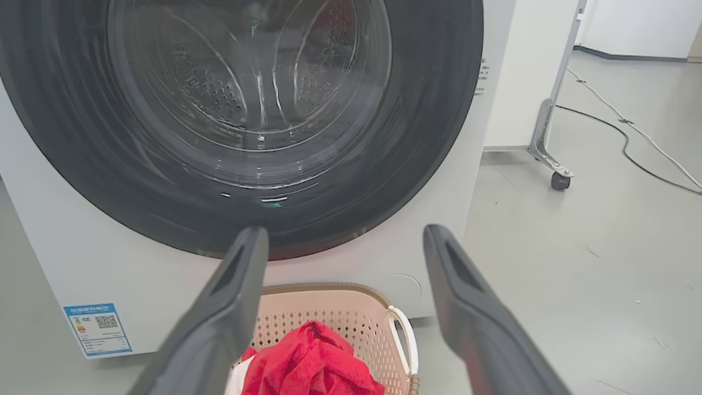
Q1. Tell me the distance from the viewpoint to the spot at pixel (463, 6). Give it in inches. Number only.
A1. 14.8

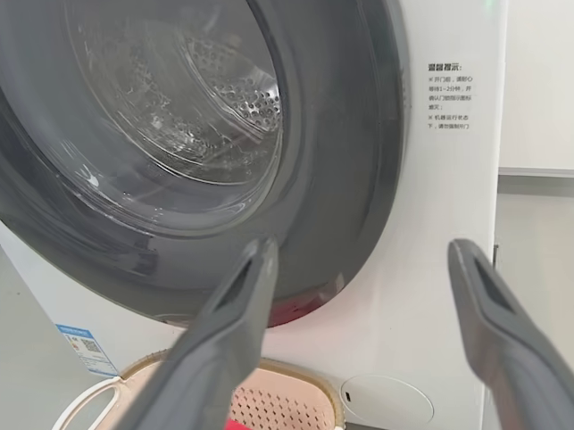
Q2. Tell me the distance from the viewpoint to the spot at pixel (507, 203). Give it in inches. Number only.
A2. 33.7

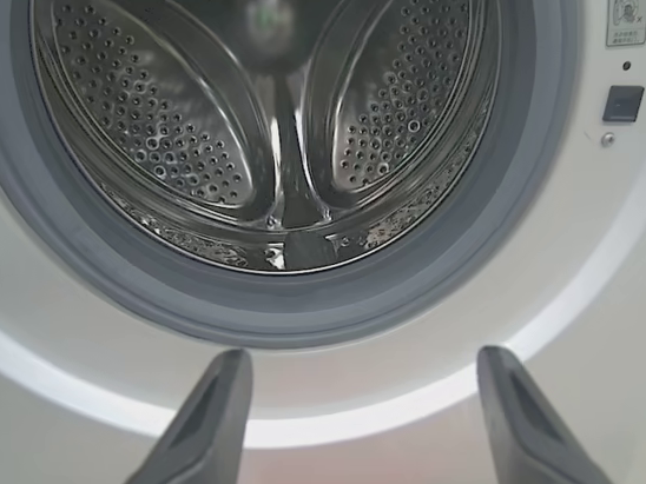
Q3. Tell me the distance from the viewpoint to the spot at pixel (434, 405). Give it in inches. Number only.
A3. 15.6

